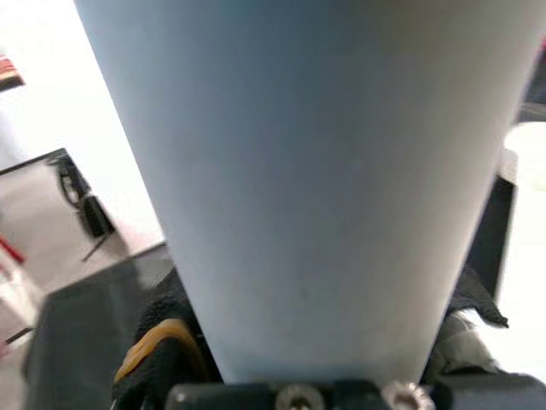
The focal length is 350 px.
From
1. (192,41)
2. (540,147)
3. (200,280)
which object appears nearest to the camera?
(192,41)

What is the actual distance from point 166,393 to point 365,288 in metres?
0.045

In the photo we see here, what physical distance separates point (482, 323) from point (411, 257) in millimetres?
29

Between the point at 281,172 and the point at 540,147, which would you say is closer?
the point at 281,172

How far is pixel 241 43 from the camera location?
36 mm

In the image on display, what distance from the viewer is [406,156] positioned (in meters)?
0.042

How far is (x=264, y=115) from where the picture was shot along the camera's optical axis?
0.040 metres

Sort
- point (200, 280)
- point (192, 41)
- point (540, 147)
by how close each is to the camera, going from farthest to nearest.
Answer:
point (540, 147)
point (200, 280)
point (192, 41)

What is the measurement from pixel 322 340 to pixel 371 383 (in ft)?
0.038

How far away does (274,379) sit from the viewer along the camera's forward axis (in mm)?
70

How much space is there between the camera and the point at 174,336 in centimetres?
6.9

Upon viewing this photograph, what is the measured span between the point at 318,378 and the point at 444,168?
1.86 inches

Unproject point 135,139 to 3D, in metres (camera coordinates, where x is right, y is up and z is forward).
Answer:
(-0.021, 0.009, 0.050)

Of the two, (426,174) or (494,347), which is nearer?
(426,174)

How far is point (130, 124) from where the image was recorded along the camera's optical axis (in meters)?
0.049

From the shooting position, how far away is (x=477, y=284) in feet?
0.232

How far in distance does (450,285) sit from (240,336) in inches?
1.58

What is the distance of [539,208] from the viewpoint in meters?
0.258

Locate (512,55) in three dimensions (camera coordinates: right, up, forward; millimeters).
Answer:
(28, 17, 40)

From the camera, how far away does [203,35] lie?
0.037 metres

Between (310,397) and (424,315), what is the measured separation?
25 mm

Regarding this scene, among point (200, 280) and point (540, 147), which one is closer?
point (200, 280)

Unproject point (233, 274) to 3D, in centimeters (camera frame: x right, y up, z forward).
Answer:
(-0.7, -1.2, 5.5)
